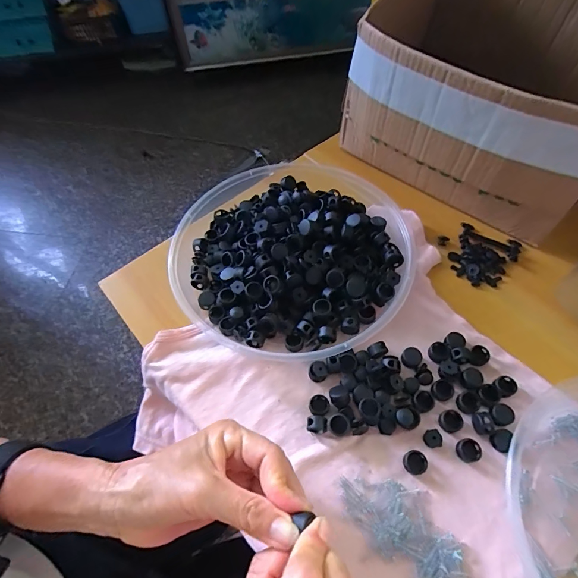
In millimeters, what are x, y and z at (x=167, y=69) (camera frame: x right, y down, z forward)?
(-484, -876, 1441)

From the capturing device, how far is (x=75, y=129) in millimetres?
1307

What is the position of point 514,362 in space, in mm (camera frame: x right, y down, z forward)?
(202, 66, 324)

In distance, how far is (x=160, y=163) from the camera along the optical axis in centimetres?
124.8

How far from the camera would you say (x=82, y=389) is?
84.1 centimetres

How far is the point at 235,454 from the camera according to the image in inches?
9.58

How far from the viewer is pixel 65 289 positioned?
38.73 inches

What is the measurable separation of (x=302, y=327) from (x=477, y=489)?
184mm

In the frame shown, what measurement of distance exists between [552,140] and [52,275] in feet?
3.753

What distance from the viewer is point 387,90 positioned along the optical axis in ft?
1.179

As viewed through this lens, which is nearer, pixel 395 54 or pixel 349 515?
pixel 349 515

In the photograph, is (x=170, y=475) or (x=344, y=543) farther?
(x=344, y=543)

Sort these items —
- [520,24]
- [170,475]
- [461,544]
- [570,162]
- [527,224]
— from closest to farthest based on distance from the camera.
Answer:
[170,475]
[461,544]
[570,162]
[527,224]
[520,24]

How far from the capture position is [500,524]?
26.3 centimetres

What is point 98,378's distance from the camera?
860 mm

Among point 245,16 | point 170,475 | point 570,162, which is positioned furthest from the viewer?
point 245,16

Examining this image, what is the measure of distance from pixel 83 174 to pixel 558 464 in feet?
4.566

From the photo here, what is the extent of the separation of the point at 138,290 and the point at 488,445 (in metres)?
0.358

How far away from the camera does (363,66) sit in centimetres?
37.0

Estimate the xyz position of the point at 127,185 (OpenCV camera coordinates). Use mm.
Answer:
(-533, -343, 1191)

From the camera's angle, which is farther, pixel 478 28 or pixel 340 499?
pixel 478 28

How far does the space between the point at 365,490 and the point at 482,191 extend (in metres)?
0.309

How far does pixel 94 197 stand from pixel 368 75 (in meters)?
1.070
